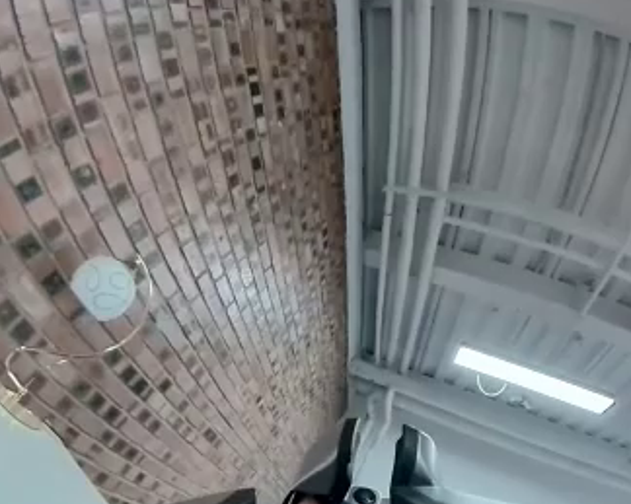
Q: Let me know the depth of the point located at (104, 288). Reply in plain English.
A: Maybe 50 cm.
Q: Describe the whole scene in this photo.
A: The view looks steeply upward in an indoor space, with a brick wall of mixed light and dark bricks on the left and a white ceiling with metal decking, beams and pipes on the right. A bright rectangular light hangs from the ceiling, and a pale disc with a simple drawing on it and a curved wire are in front of the bricks. Dark and white parts of what looks like equipment show at the bottom edge.
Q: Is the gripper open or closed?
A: Can't tell for sure
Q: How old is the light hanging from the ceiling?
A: The photo can't show how old the light is.
